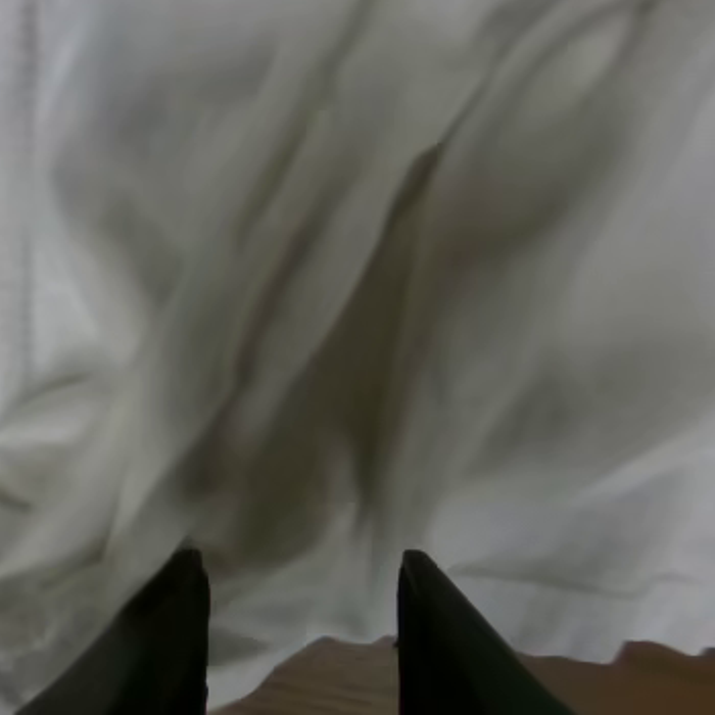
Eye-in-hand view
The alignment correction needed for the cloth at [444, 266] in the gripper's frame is 2.6 cm right and 3.2 cm up.
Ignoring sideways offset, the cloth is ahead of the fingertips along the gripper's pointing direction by 4.7 cm.
